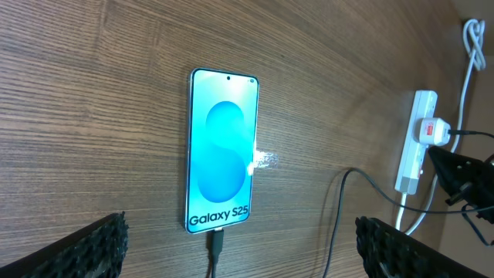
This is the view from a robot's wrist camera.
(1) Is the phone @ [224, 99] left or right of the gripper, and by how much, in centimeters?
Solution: left 2.0 cm
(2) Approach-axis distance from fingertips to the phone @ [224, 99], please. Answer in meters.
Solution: 0.145 m
